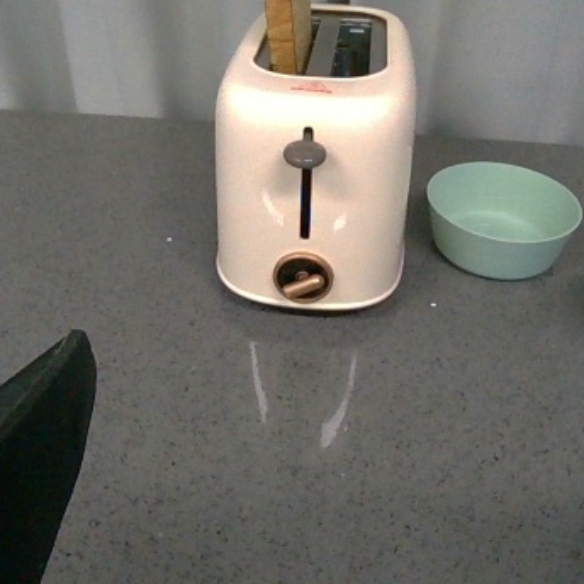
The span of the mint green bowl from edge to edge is eleven centimetres.
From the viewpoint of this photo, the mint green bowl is fifty-nine centimetres away.
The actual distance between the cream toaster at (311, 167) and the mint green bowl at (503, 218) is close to twenty-seven centimetres.
